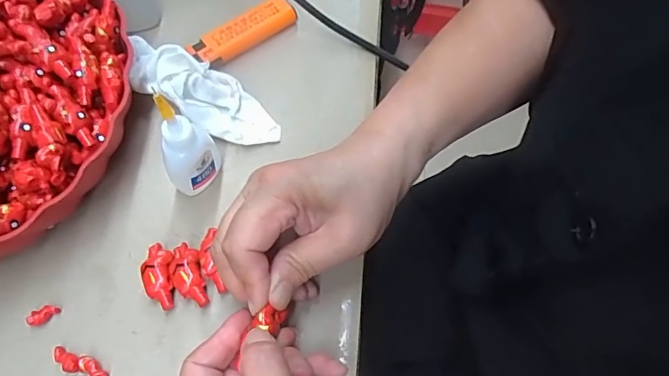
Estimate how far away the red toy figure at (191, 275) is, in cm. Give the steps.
Edges: (185, 243), (201, 307)
Actual size ≈ 3.8 cm
Size in pixels = √((201 − 185)² + (307 − 243)²) = 66 px
Focal length ≈ 490 px
Depth = focal length × actual size ÷ size in pixels = 490 × 3.8 ÷ 66 = 28.2 cm
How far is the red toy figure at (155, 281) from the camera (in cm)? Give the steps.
Edges: (159, 243), (162, 308)
Actual size ≈ 3.8 cm
Size in pixels = √((162 − 159)² + (308 − 243)²) = 65 px
Depth = focal length × actual size ÷ size in pixels = 490 × 3.8 ÷ 65 = 28.6 cm
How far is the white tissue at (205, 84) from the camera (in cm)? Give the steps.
Edges: (132, 51), (279, 140)
Actual size ≈ 11.2 cm
Size in pixels = √((279 − 132)² + (140 − 51)²) = 172 px
Depth = focal length × actual size ÷ size in pixels = 490 × 11.2 ÷ 172 = 31.9 cm
